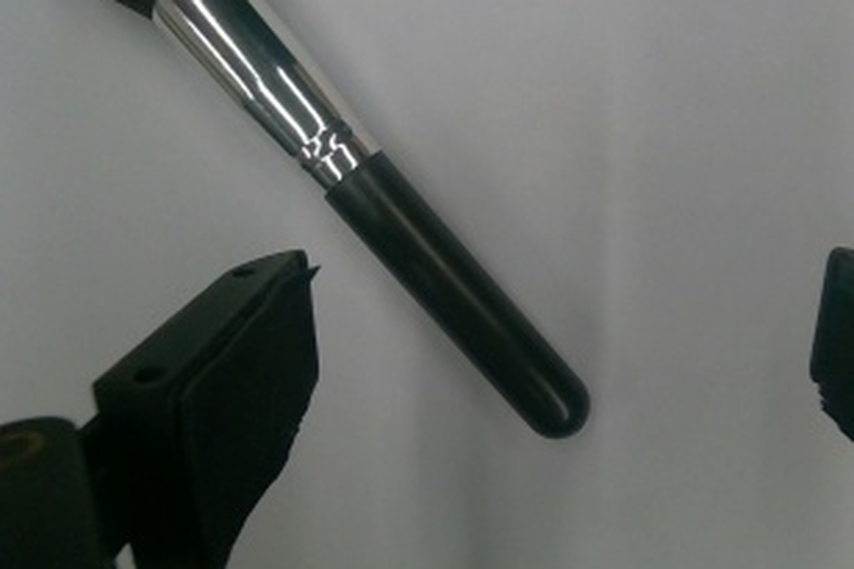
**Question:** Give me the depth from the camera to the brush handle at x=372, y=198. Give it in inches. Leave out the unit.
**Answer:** 5.2

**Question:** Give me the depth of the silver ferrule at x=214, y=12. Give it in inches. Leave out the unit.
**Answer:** 4.9

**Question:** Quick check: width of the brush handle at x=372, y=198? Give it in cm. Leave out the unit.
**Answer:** 1.5

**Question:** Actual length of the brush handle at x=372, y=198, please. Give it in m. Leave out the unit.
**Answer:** 0.078

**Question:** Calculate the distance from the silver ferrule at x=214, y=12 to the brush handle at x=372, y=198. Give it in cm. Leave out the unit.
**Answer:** 5.0

